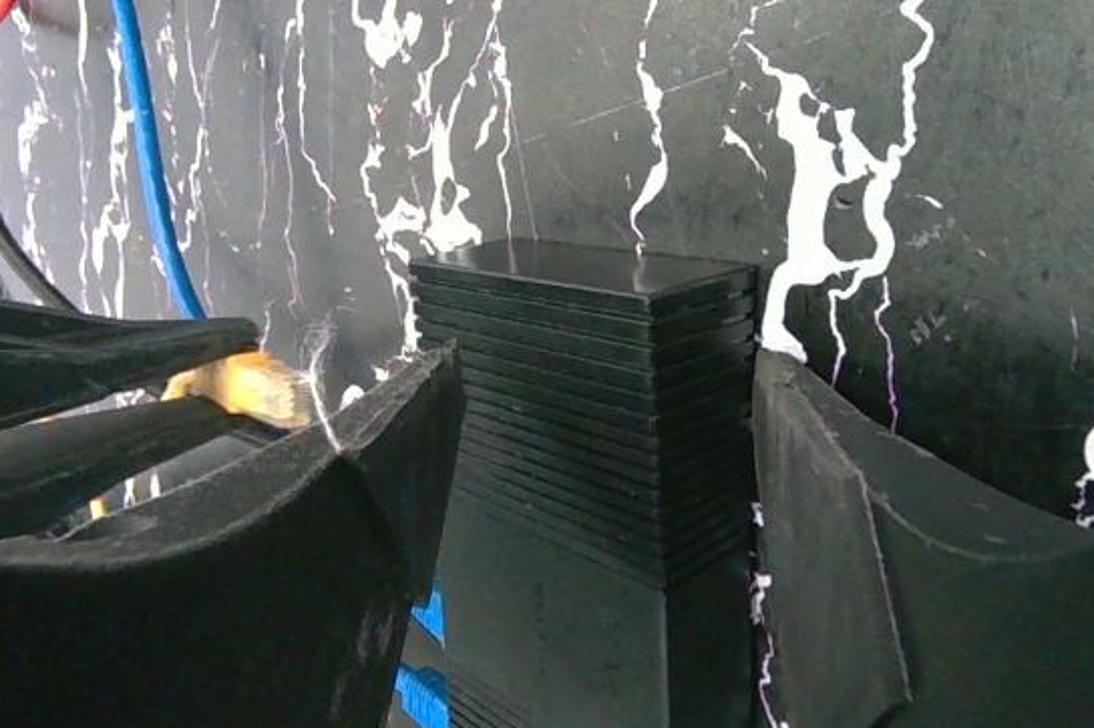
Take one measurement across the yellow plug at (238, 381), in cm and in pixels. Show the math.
Actual size ≈ 2.9 cm
Edges: (192, 370), (311, 400)
Size in pixels = sqrt((311 - 192)^2 + (400 - 370)^2) = 123 px
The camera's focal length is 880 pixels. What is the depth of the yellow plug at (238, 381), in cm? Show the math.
Distance from the camera = focal length * actual size / size in pixels = 880 * 2.9 / 123 = 20.7 cm
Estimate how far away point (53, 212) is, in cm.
42.8
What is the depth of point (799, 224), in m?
0.146
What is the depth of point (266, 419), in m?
0.197
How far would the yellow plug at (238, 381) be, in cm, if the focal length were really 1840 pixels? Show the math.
Distance from the camera = focal length * actual size / size in pixels = 1840 * 2.9 / 123 = 43.4 cm
